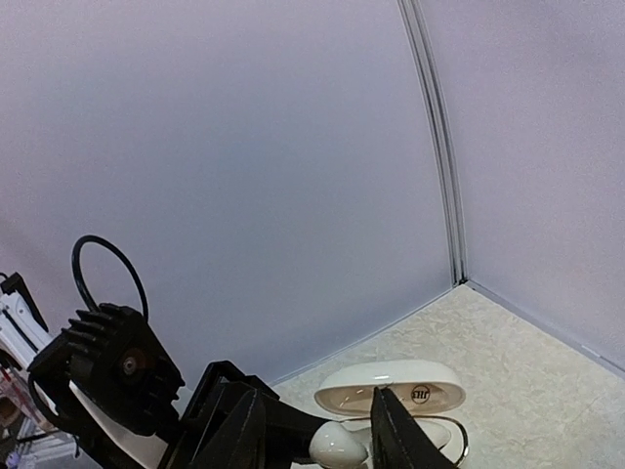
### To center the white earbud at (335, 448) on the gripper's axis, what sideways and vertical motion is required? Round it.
Right by 1 centimetre, down by 2 centimetres.

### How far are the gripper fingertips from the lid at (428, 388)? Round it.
4 centimetres.

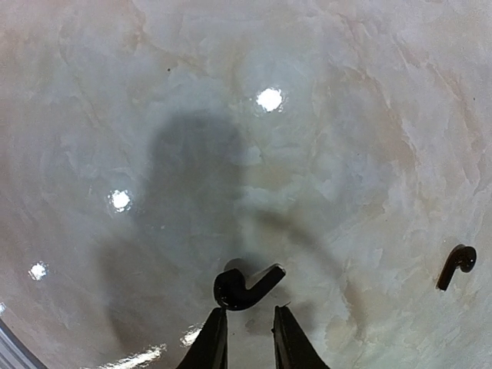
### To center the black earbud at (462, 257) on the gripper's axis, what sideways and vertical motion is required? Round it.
Right by 12 centimetres, up by 0 centimetres.

